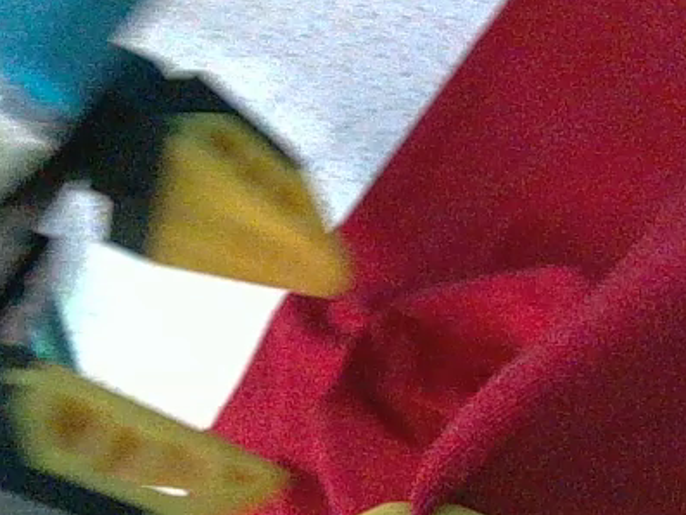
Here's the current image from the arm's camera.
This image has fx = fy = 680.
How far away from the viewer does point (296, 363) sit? 0.305 metres
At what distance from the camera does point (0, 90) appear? 0.109 metres
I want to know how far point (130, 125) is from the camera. 0.177 metres
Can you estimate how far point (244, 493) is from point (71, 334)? 0.314 metres
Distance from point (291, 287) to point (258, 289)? 0.153 metres
